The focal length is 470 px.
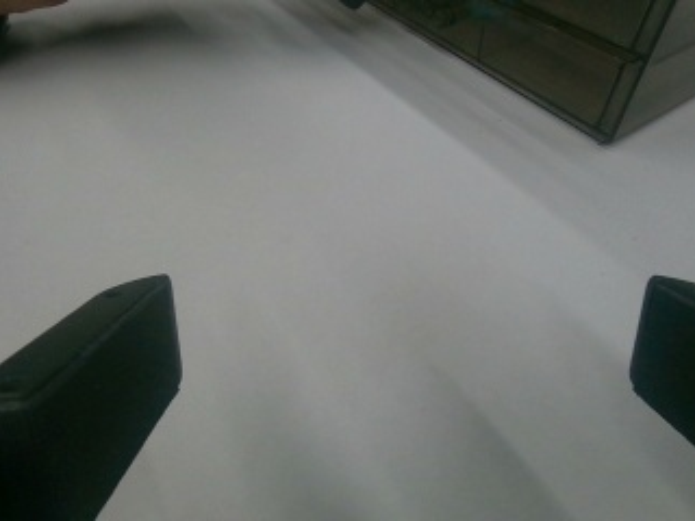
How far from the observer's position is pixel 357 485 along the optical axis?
12.0 cm

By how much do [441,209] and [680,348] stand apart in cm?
10.9

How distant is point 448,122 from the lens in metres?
0.212

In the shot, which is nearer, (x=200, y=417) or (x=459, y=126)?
(x=200, y=417)

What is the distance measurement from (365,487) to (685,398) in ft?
0.245

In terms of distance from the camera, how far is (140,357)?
0.232ft

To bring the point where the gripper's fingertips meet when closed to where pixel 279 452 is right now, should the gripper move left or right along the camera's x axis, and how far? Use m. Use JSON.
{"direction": "left", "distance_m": 0.028}

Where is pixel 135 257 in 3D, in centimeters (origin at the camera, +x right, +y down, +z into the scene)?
(-7.6, -0.1, 17.0)

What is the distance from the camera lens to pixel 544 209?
0.176m

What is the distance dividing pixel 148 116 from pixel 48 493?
0.207m

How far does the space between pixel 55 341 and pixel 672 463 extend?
14.1 cm

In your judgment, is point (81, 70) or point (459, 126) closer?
point (459, 126)

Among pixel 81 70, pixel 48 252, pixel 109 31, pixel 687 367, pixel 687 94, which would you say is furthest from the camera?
pixel 109 31

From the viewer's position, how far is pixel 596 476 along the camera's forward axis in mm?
118

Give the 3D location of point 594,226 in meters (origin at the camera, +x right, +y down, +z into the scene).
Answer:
(0.090, -0.012, 0.170)

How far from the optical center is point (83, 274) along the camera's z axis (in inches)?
6.54

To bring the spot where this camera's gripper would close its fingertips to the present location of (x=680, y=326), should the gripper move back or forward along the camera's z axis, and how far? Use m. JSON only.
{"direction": "back", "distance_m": 0.035}

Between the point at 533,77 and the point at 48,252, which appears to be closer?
the point at 48,252

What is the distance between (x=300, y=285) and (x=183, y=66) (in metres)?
0.164

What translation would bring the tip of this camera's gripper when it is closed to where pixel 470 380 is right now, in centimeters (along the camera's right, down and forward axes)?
(2.5, 2.8, 2.3)

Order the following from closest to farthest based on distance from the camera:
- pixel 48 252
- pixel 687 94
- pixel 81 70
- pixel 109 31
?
1. pixel 48 252
2. pixel 687 94
3. pixel 81 70
4. pixel 109 31

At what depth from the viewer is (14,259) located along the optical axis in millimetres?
171

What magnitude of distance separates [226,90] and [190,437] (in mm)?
173

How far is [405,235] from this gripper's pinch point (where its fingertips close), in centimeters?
6.2

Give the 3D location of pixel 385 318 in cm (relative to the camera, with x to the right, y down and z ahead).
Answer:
(1.2, 1.8, 15.0)

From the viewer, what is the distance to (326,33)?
27.0 cm

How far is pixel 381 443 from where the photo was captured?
12.6 cm
